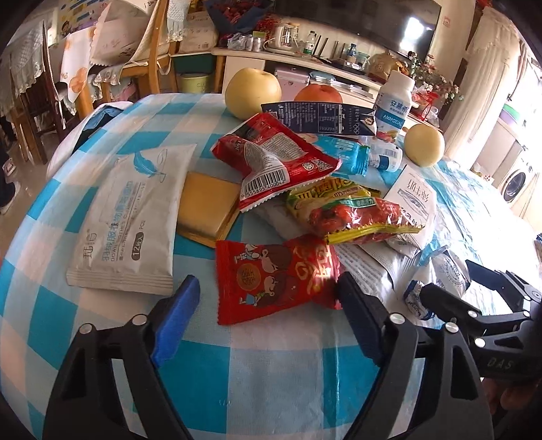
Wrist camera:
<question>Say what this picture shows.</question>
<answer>A black robotic gripper reaches over a table piled with colourful packets and other small items in a home.</answer>
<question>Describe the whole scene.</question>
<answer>A table with a blue and white pattern holds a pile of shiny packets, a white bottle and some round yellowish items, with black gripper fingers in the foreground. Behind it are a wooden chair and a counter crowded with household items. A dark screen and a pale curtain are visible towards the back right.</answer>
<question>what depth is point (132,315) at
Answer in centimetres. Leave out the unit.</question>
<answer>10</answer>
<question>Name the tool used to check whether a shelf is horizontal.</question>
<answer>A spirit level</answer>
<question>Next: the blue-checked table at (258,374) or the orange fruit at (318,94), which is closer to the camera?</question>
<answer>blue-checked table</answer>
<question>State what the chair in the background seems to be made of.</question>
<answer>The chair seems to be made of wood.</answer>
